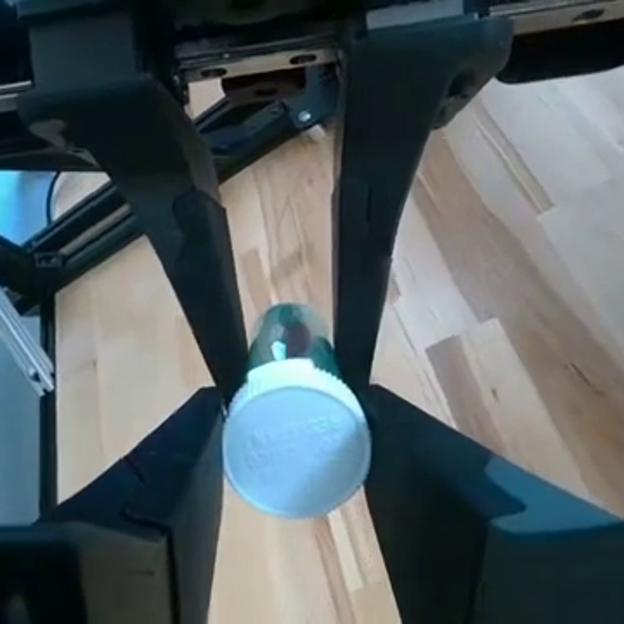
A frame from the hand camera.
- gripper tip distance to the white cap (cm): 1.6
